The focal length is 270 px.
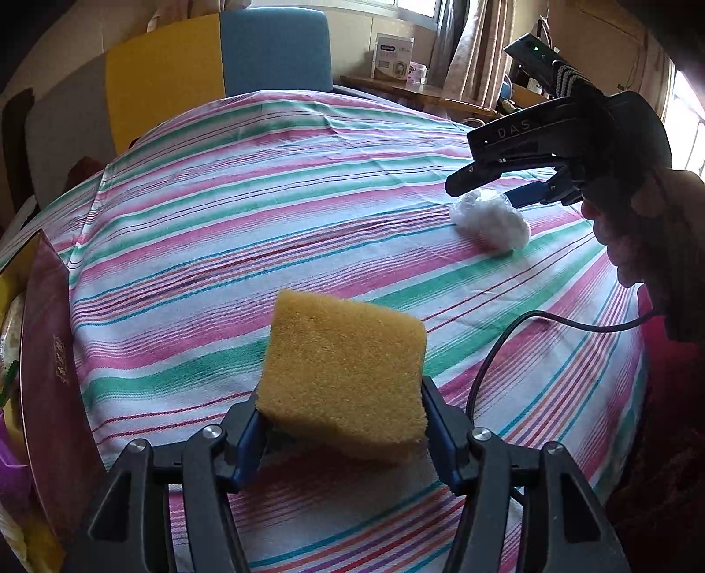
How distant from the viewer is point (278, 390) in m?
0.089

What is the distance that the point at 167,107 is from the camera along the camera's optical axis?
0.505 m

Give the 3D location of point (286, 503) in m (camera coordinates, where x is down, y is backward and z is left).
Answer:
(0.080, -0.087, 0.024)

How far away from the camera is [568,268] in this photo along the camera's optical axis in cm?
20.5

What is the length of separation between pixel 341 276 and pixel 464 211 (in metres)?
0.128

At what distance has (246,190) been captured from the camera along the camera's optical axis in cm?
22.8

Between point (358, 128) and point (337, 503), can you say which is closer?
point (337, 503)

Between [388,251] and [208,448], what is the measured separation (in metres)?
0.164

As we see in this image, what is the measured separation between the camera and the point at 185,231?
0.185 m

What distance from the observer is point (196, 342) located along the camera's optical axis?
12.9 centimetres

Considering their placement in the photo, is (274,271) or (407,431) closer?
(407,431)

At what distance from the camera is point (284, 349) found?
95 millimetres

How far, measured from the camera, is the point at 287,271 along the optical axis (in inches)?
6.58

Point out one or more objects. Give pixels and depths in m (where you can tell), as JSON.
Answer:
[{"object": "box", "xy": [49, 353]}, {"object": "yellow sponge", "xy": [344, 375], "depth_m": 0.091}]

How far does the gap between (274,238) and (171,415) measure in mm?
135

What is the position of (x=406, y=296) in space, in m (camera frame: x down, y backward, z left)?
(-0.007, -0.163, -0.036)

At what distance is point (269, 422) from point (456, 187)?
0.199 m

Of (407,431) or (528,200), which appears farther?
(528,200)
